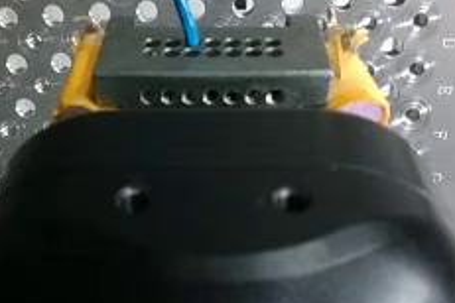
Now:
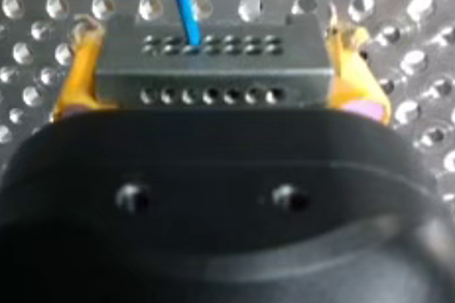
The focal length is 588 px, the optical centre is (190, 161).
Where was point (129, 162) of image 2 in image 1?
on the gripper
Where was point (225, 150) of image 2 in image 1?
on the gripper
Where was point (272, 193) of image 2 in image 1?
on the gripper
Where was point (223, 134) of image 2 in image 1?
on the gripper
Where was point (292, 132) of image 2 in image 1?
on the gripper
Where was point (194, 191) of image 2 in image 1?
on the gripper
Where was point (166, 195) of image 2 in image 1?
on the gripper
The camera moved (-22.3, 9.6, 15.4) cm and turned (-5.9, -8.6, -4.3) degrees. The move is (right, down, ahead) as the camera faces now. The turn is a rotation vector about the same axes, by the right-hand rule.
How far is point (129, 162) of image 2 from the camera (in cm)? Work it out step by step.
Same point in image 1: it moves with the camera, so can't triangulate
Depth ≈ 8.1 cm
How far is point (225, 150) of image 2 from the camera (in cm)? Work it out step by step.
Same point in image 1: it moves with the camera, so can't triangulate
Depth ≈ 8.3 cm
